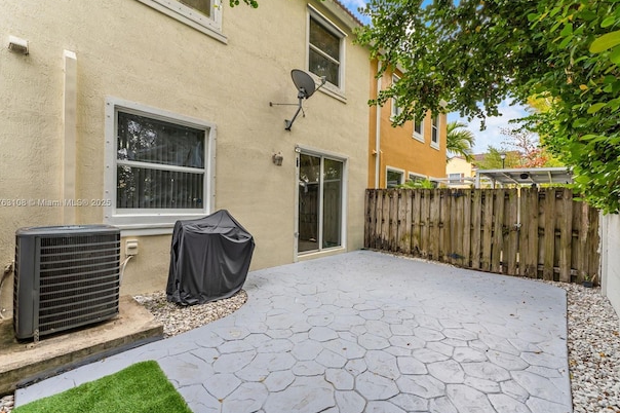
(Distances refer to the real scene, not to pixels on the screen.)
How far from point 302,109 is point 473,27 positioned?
11.1 feet

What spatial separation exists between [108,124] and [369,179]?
6.47m

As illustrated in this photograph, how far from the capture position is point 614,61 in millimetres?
847

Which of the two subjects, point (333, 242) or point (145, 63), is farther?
point (333, 242)

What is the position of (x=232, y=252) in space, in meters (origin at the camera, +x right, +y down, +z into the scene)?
(-1.08, 0.63, 3.84)

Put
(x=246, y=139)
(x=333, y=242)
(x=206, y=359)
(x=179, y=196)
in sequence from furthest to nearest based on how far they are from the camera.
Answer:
(x=333, y=242), (x=246, y=139), (x=179, y=196), (x=206, y=359)

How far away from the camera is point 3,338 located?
231cm

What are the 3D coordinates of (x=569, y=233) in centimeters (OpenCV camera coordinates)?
(462, 48, 494)

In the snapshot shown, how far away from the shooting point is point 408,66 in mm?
4107

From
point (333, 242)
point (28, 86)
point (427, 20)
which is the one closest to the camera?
point (28, 86)

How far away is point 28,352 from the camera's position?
212 centimetres

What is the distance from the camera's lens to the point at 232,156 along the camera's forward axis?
477cm

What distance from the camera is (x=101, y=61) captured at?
335 centimetres

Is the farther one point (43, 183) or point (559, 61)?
point (43, 183)

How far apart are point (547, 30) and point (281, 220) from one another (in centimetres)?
458

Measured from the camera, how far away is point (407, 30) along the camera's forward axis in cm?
388

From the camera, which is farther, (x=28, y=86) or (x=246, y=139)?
(x=246, y=139)

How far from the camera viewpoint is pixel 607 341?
2737mm

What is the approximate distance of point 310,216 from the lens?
6.41 m

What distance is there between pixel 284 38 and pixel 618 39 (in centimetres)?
573

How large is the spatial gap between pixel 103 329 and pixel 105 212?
152cm

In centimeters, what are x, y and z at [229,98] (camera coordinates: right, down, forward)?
(-138, -186, 468)

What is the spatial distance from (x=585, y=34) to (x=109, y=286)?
4.33 m
